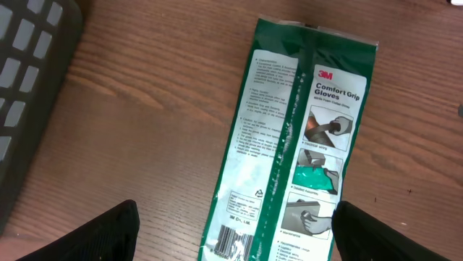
Question: The package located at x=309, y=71 sits on which side of the fingers, left or right? Use a full sentence.
Answer: To reach the package, the hand has to go right.

Question: For the gripper to line up with the package, what vertical move in the end effector's frame is needed? Use a full sentence.
Answer: In the tool frame, the up-or-down offset from the tool line to the package is 1.8 centimetres up.

Question: How far does the hand need to go straight ahead to be even with the package? Use a full sentence.
Answer: The axial distance from the jaws to the package is 18.8 centimetres.

